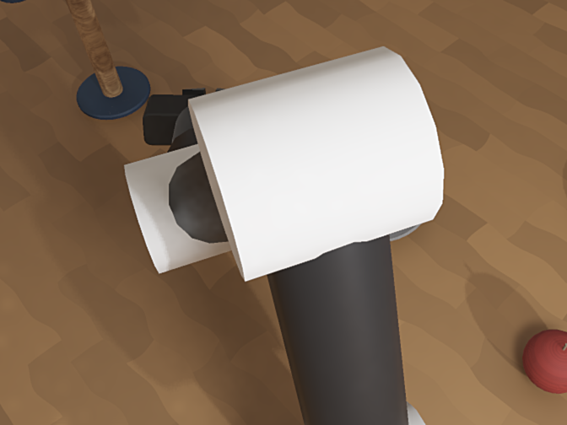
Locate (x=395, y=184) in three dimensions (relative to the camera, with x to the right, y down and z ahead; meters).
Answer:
(0.047, -0.012, 0.273)

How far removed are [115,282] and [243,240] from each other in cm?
49.3

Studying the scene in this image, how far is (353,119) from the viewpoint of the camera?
26.9 centimetres

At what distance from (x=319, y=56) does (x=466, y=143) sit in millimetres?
251

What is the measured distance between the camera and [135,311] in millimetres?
703

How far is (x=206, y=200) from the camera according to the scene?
371mm

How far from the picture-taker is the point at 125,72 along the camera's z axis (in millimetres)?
914

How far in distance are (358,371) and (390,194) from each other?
11.5cm

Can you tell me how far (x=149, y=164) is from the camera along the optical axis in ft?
1.571

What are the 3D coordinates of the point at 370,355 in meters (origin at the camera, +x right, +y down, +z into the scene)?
(0.046, 0.075, 0.341)

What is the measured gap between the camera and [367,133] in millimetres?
268

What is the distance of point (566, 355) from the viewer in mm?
582

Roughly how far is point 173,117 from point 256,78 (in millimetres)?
305

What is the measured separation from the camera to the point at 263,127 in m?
0.265

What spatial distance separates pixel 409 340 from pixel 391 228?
39.0 cm

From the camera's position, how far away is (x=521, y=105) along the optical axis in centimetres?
83.9

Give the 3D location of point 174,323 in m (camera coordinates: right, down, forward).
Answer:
(-0.115, 0.117, 0.692)
